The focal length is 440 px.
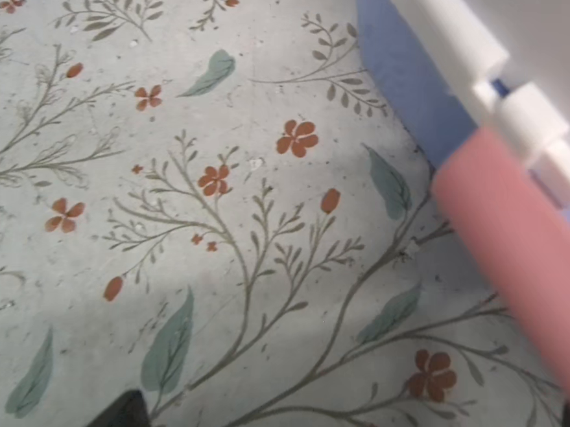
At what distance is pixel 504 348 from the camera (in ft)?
0.47

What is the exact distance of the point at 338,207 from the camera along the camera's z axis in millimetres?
167

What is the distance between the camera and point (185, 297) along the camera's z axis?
0.17m

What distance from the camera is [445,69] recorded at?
0.08 meters

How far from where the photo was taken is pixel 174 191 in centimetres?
18.2

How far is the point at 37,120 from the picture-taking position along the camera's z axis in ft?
0.67

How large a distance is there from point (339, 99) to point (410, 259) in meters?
0.07

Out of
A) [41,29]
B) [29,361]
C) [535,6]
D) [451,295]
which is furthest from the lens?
[41,29]

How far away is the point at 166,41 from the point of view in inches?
8.11

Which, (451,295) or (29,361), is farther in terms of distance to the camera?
(29,361)

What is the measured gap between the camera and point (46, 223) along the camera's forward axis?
18.7 centimetres

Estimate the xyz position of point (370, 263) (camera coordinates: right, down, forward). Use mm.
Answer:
(32, 16, 159)

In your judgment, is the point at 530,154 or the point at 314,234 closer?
the point at 530,154

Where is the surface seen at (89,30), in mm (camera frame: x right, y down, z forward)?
(-90, -82, 215)

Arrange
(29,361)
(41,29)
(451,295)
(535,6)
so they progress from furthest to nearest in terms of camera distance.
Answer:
(41,29) > (29,361) > (451,295) > (535,6)

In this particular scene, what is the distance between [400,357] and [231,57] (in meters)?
0.14

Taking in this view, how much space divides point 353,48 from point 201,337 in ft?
0.41

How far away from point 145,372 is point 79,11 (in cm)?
16.0

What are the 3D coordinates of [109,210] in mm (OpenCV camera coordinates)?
(-66, -2, 184)

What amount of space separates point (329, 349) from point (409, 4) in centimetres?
10.8

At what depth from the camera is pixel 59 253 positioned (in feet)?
0.60

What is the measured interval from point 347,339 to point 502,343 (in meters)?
0.05

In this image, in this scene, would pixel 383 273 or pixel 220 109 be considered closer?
pixel 383 273
